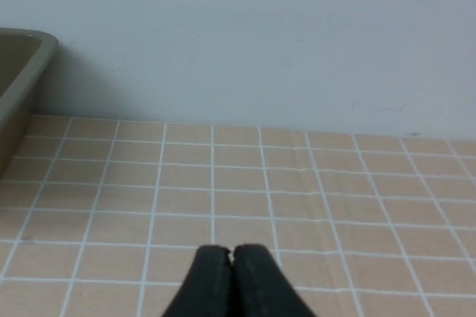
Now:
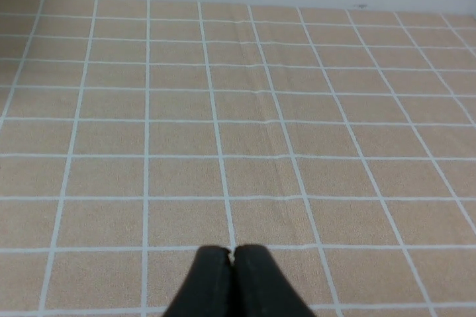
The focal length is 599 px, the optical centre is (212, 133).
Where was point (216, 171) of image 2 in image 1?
hidden
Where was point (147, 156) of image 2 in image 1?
hidden
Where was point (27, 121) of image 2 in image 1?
[105, 247]
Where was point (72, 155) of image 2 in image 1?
[145, 282]
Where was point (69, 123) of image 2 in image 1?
[143, 249]
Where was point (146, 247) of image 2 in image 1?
out of view
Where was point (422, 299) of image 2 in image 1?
out of view
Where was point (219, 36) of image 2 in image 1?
[279, 162]
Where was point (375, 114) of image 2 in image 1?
[432, 247]
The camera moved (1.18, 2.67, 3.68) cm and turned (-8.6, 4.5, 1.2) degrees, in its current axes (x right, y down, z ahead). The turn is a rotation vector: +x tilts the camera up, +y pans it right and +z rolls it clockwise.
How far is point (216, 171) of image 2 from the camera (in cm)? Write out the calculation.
In image 1: hidden, so can't triangulate
Depth ≈ 37.0 cm
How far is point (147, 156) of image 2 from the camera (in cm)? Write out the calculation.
In image 1: hidden, so can't triangulate
Depth ≈ 37.8 cm
